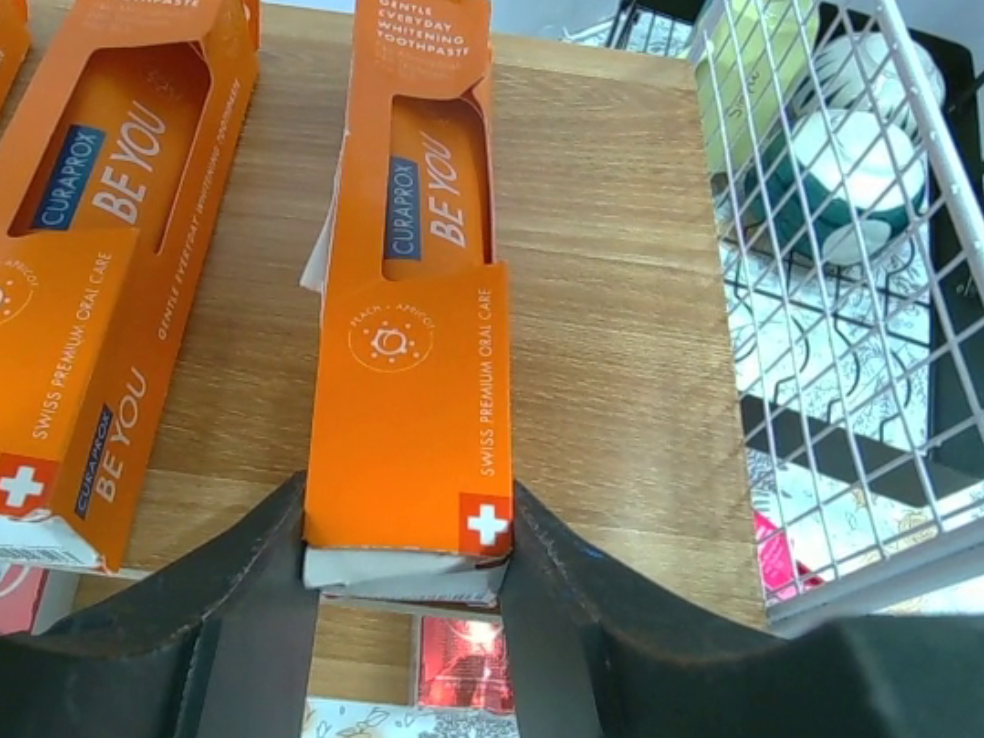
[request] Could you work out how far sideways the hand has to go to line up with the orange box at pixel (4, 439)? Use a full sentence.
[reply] The side offset from the fingertips to the orange box at pixel (4, 439) works out to 0.067 m to the left.
